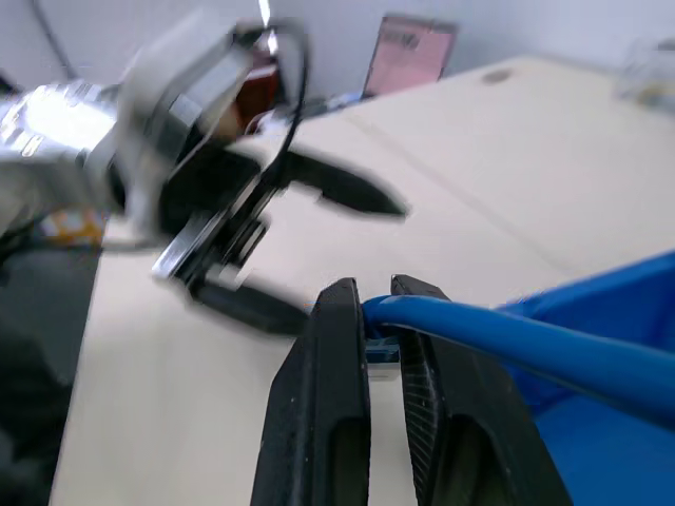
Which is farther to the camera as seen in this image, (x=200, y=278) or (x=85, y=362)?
(x=85, y=362)

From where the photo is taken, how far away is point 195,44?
138 mm

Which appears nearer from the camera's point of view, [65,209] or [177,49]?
[177,49]

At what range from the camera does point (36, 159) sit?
19.7 centimetres

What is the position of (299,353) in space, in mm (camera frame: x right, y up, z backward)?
(-6, -17, -69)

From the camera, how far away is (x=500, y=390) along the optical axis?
62 mm

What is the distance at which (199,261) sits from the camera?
181 mm

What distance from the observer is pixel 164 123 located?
13.3 cm

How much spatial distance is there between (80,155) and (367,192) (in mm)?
140

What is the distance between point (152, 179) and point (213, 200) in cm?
3.1

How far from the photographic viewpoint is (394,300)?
0.241 feet

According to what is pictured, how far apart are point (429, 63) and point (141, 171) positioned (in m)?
0.83

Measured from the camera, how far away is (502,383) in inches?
2.50

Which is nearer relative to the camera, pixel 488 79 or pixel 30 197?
pixel 30 197

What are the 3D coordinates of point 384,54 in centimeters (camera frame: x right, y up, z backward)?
(11.9, 46.7, -95.9)

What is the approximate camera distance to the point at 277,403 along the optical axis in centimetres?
6.5

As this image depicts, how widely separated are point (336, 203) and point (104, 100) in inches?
5.29
